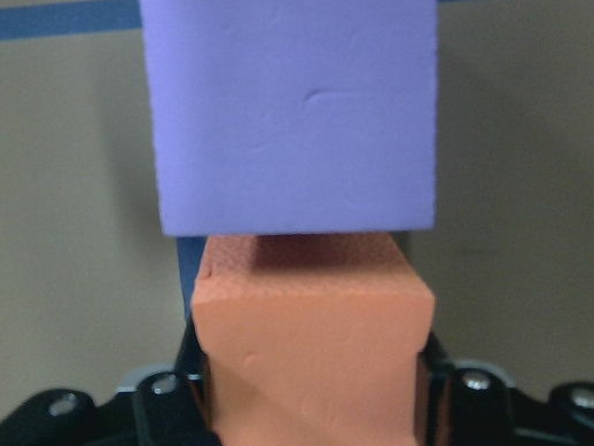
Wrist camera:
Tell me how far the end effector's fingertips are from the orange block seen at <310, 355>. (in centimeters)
2.7 centimeters
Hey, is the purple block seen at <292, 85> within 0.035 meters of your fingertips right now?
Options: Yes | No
No
